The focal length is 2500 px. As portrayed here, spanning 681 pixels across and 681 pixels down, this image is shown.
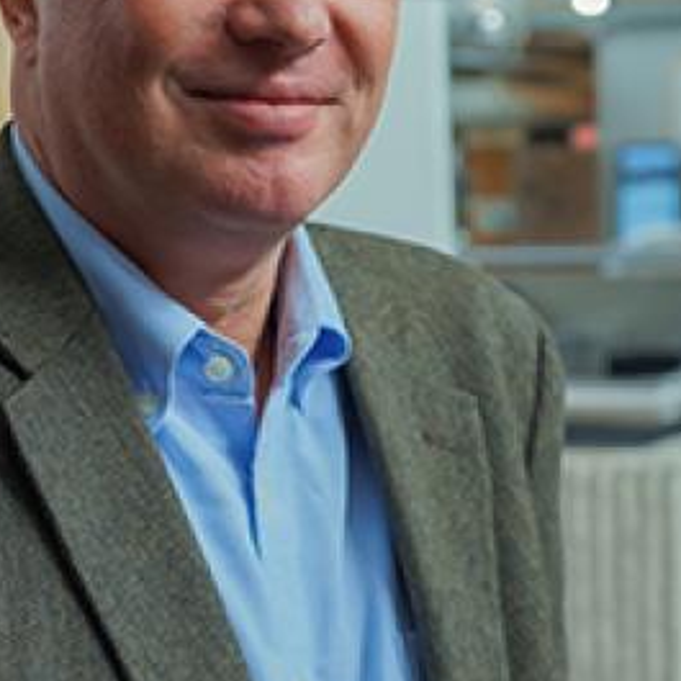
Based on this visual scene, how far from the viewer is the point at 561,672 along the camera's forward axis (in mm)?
1441

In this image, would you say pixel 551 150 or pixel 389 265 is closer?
pixel 389 265

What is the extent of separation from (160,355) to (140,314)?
24 millimetres

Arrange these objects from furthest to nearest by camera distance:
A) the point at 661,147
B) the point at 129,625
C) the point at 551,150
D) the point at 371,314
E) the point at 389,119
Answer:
the point at 551,150 > the point at 661,147 > the point at 389,119 > the point at 371,314 > the point at 129,625

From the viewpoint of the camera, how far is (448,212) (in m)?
5.74

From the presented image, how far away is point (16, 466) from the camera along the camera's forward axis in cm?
121

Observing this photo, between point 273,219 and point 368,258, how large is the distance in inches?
8.8

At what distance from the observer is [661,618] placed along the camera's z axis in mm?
4775

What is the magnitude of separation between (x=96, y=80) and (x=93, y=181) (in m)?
0.06

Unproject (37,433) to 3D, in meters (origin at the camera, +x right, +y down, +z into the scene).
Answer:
(-0.15, 0.05, 1.21)

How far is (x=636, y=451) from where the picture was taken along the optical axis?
190 inches

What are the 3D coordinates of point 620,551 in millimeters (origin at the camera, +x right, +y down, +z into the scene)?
(529, 399, 4778)

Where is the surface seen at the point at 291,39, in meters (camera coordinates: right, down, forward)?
(-0.02, -0.15, 1.23)

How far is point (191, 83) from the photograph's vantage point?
1.24 metres

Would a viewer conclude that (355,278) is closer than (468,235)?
Yes

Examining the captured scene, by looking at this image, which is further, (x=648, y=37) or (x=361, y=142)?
(x=648, y=37)

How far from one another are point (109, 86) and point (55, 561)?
24 cm

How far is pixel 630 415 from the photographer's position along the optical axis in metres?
4.72

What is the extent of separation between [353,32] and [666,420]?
3.54 metres

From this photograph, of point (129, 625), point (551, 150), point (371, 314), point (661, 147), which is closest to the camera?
point (129, 625)

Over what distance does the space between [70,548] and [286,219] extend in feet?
0.66

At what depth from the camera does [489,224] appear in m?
29.9

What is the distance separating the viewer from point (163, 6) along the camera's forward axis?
4.03 ft
